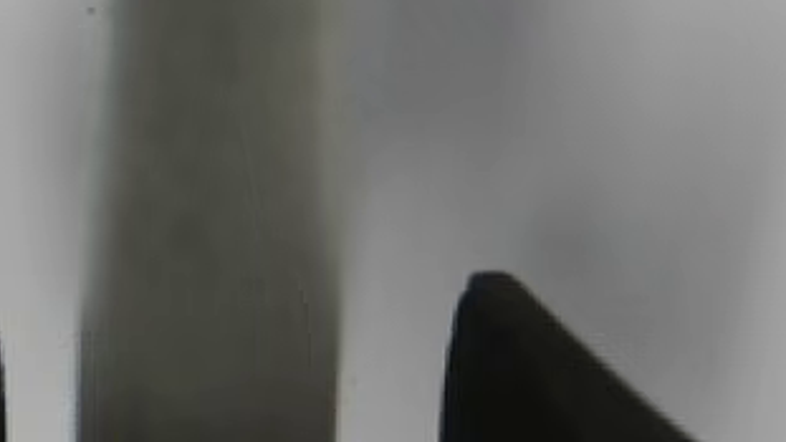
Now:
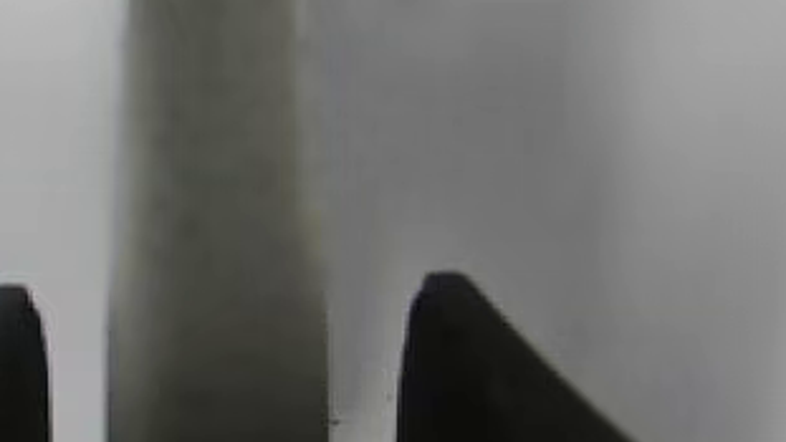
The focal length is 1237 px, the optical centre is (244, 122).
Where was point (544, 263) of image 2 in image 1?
[519, 197]
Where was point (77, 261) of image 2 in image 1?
[30, 190]
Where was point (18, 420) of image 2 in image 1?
on the gripper
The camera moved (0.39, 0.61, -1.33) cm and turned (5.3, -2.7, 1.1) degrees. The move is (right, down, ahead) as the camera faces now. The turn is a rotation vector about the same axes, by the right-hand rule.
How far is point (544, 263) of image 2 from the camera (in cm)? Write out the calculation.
Same point in image 1: (519, 197)
Lens distortion: small
Corrected for the turn = (519, 197) rotated by (-5.3, 2.7, -1.1) degrees = (586, 308)
Disparity in y = 308 - 263 = 45 px
Pixels from centre = 308 - 122 = 186 px
Depth = (focal length * move down - pixels from centre * move ahead) / disparity = (1237 * 0.61 - 186 * (-1.33)) / 45 = (754.57 - (-247.38)) / 45 = 1001.95 / 45 = 22.3 cm
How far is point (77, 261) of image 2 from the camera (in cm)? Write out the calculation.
Same point in image 1: (30, 190)
Lens distortion: small
Corrected for the turn = (30, 190) rotated by (-5.3, 2.7, -1.1) degrees = (90, 308)
Disparity in y = 308 - 261 = 47 px
Pixels from centre = 308 - 122 = 186 px
Depth = (focal length * move down - pixels from centre * move ahead) / disparity = (1237 * 0.61 - 186 * (-1.33)) / 47 = (754.57 - (-247.38)) / 47 = 1001.95 / 47 = 21.3 cm
